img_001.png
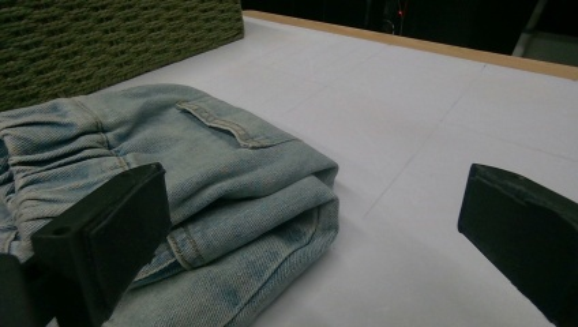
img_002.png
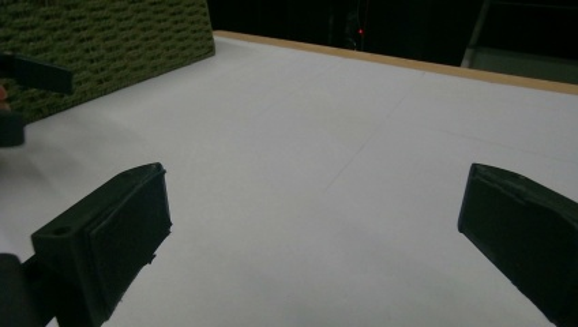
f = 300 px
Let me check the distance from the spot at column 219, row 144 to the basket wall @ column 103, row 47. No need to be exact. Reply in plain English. Around 0.22 metres.
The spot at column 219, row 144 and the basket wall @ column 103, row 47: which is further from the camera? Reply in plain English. The basket wall @ column 103, row 47 lies farther out.
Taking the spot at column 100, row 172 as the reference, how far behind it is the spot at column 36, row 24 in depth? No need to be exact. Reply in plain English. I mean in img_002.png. Roughly 0.05 metres.
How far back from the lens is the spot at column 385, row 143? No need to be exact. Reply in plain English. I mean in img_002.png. I'd estimate 0.27 metres.
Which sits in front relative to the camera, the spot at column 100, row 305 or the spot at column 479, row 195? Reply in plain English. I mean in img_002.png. The spot at column 100, row 305 is the nearer one.
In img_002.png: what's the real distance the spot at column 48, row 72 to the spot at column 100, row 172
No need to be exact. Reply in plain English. Approximately 0.10 metres.
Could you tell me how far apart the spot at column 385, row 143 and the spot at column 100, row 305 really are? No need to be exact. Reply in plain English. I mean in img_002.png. Roughly 0.25 metres.
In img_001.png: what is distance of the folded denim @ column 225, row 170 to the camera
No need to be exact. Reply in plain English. The folded denim @ column 225, row 170 sits about 0.15 metres away.
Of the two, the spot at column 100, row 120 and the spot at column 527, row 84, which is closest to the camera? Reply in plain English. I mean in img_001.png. The spot at column 100, row 120, by the look of it.
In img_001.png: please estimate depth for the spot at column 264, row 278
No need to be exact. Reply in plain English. 0.14 metres.
